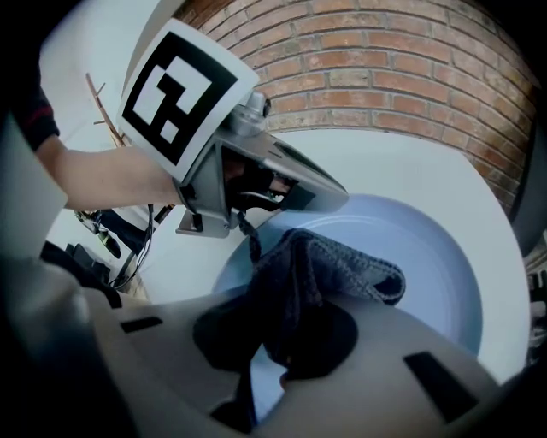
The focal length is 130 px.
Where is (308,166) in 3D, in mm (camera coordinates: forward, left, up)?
(100, -25, 43)

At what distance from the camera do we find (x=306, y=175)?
0.276ft

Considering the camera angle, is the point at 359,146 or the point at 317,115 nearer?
the point at 359,146

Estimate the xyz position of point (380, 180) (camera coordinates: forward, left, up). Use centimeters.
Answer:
(19.0, -18.3, 6.7)

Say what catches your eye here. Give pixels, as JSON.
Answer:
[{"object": "dark grey cloth", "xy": [329, 261]}]

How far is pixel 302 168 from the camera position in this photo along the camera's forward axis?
0.090 metres

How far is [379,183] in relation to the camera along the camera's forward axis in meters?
0.189

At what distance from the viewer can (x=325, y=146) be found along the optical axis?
30.2cm

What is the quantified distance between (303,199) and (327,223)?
0.209ft

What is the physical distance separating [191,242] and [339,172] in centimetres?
31.5

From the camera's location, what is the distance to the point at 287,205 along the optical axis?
9.9 centimetres

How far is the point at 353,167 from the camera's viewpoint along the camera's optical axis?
0.755 feet

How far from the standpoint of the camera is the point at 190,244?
21.1 cm

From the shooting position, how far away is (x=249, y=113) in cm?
6.4

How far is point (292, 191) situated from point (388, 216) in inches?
4.67

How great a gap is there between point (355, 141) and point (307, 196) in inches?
12.86

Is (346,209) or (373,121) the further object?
(373,121)

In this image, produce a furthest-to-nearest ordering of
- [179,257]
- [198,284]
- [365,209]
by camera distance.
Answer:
[179,257], [198,284], [365,209]
